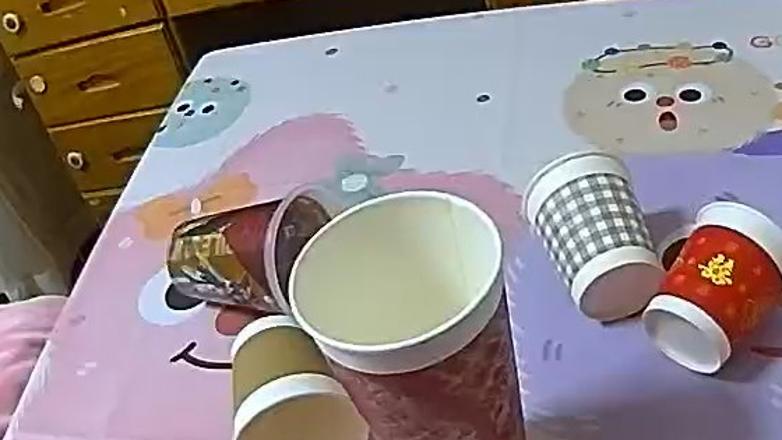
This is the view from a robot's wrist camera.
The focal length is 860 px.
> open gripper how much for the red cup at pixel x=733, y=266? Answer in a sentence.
My estimate is 6.9 cm.
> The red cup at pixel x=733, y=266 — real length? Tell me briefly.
Around 11.4 cm long.
